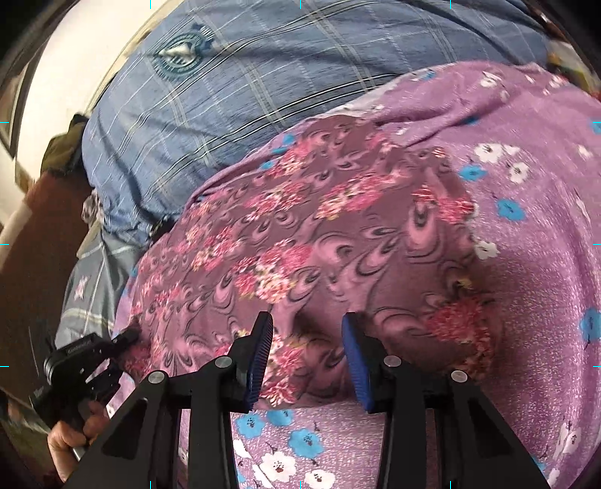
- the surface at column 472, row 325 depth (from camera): 8 centimetres
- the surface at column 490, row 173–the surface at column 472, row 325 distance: 13 centimetres
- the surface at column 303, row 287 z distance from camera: 14 centimetres
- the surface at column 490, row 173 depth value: 13 centimetres
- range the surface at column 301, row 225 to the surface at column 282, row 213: 4 centimetres
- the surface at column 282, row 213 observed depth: 21 centimetres
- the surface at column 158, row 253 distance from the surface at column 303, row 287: 32 centimetres
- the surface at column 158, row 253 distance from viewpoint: 34 centimetres
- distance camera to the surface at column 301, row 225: 18 centimetres
